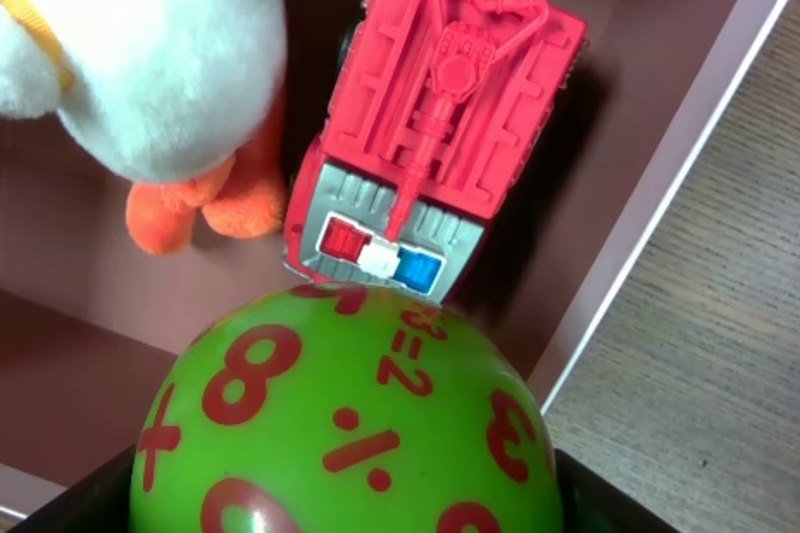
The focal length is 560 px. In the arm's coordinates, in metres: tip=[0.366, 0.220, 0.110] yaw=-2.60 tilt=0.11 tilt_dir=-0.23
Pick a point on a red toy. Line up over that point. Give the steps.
Red toy: pixel (462, 43)
Going straight down, the gripper lands at: (385, 248)
Error right in the image ~ 0.017 m
Error up in the image ~ 0.069 m
Image right, in the arm's axes = (cos(yaw), sin(yaw)) = (cos(-2.60), sin(-2.60)) = (-0.857, -0.516)
Image up, in the arm's axes = (-sin(yaw), cos(yaw)) = (0.516, -0.857)
Move = error right * image right + error up * image up = 0.017 * (-0.857, -0.516) + 0.069 * (0.516, -0.857) = (0.021, -0.068) m
Target = tip + move = (0.366, 0.220) + (0.021, -0.068) = (0.387, 0.152) m
Length of the move = sqrt(0.021**2 + (-0.068)**2) = 0.071 m
Lined up before the move (within 0.02 m)? 0.071 >= 0.02, so no
